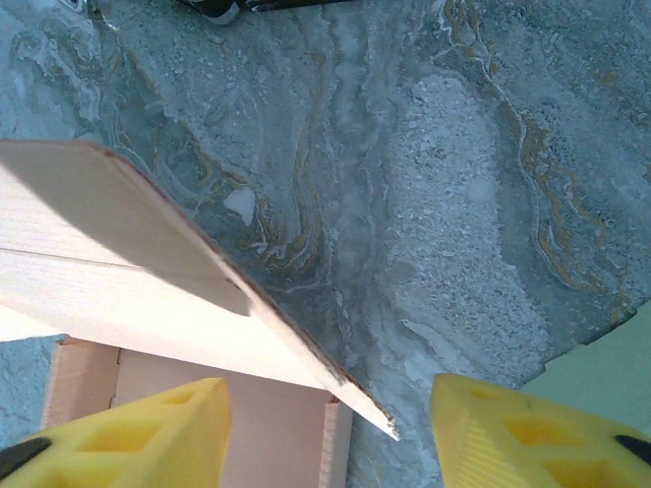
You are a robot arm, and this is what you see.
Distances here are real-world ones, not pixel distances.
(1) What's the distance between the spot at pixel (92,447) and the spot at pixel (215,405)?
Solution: About 0.024 metres, straight-line.
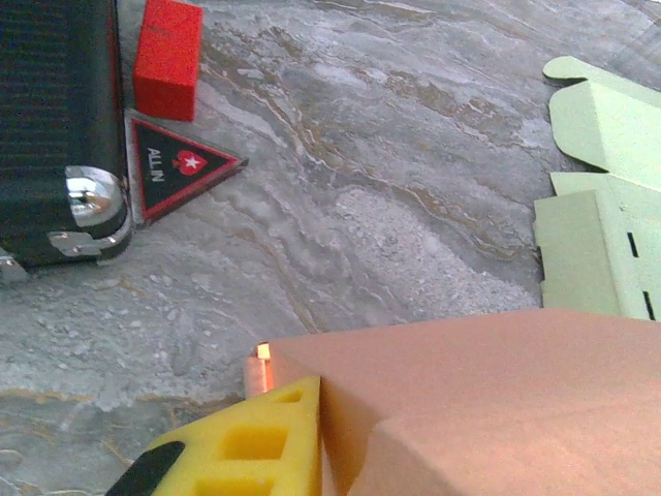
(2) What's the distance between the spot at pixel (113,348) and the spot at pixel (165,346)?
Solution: About 0.021 metres, straight-line.
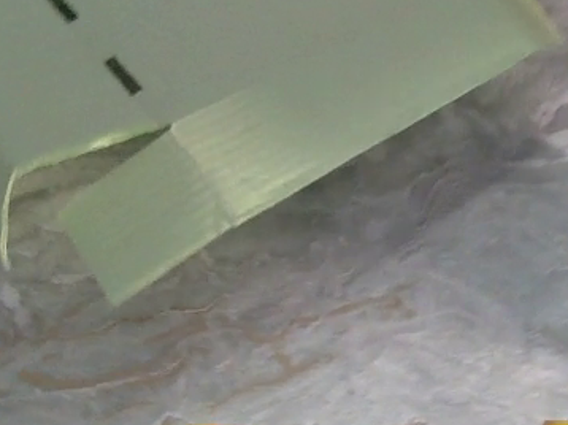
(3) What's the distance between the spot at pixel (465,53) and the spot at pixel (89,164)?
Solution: About 0.148 metres, straight-line.
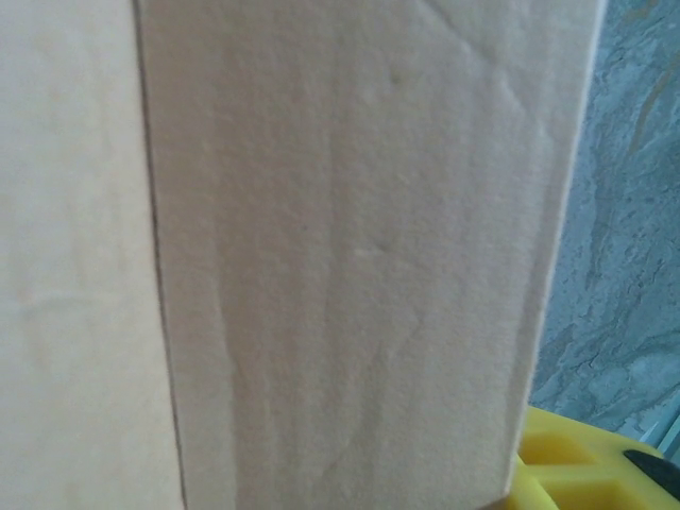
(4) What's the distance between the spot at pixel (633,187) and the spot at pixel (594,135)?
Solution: About 0.023 metres, straight-line.
